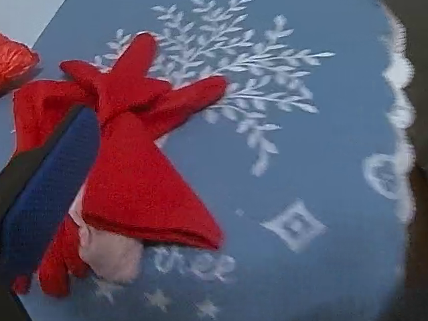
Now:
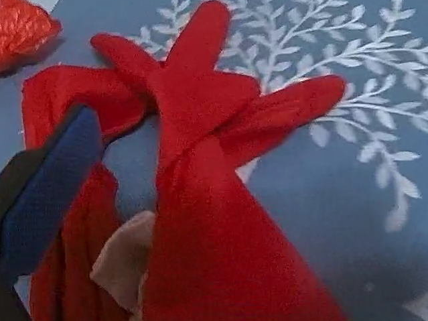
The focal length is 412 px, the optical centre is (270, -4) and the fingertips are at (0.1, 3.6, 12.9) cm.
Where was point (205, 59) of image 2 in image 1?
[136, 71]
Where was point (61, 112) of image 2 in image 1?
[41, 110]
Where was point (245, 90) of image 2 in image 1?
[160, 88]
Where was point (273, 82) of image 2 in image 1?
[182, 84]
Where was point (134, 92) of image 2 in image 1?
[88, 92]
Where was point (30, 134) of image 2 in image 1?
[19, 129]
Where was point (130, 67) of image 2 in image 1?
[84, 76]
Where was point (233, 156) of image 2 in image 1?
[151, 131]
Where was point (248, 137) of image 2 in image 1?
[162, 118]
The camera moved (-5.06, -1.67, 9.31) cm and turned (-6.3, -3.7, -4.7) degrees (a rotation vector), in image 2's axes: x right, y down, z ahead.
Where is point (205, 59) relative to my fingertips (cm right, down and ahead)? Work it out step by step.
Match in image 1: (136, 71)
Lens distortion: too large to triangulate
Depth ≈ 21.0 cm
Right of the camera = (x - centre x) * depth / focal length = (205 - 270) * 21.0 / 412 = -3.3 cm
Down from the camera = (y - centre y) * depth / focal length = (59 - (-4)) * 21.0 / 412 = 3.2 cm
From the fingertips = (right, down, depth) - fingertips = (-3.3, 3.2, 21.0) - (0.1, 3.6, 12.9) = (-3.4, -0.4, 8.1) cm
Would the fingertips close on that exact spot? no
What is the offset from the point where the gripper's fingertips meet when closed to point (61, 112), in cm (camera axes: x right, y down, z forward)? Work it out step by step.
Match in image 1: (41, 110)
Lens distortion: noticeable, but triangulation still works here
Without the rotation = (41, 110) rotated by (6.3, 3.7, 4.7) degrees = (73, 43)
Disparity in y = 43 - 112 = -69 px
Pixels from centre = 43 - (-4) = 47 px
Depth = (focal length * move down - pixels from centre * move ahead) / disparity = (412 * (-1.67) - 47 * 9.31) / (-69) = (-688.04 - 437.57) / (-69) = -1125.61 / (-69) = 16.3 cm
Right of the camera ≈ -9.4 cm
Down from the camera ≈ 5.3 cm
From the fingertips = (right, down, depth) - fingertips = (-9.4, 5.3, 16.3) - (0.1, 3.6, 12.9) = (-9.5, 1.7, 3.4) cm
Would the fingertips close on that exact spot? no
